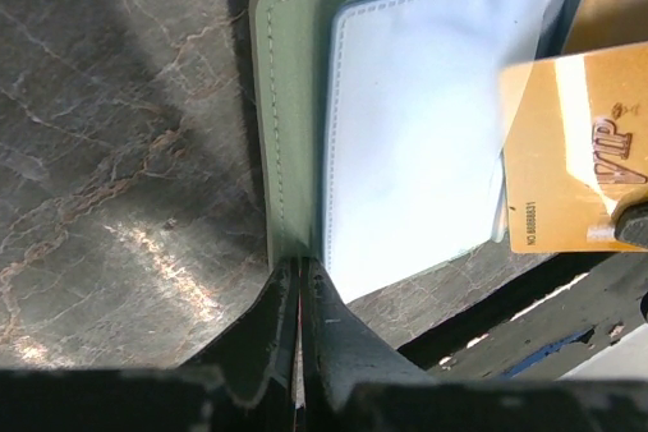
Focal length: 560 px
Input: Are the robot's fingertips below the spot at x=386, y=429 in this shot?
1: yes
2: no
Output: 2
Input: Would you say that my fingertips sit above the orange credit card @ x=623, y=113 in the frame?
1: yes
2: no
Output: 2
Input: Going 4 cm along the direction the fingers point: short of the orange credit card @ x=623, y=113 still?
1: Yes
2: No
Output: 2
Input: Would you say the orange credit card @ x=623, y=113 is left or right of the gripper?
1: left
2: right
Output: 2
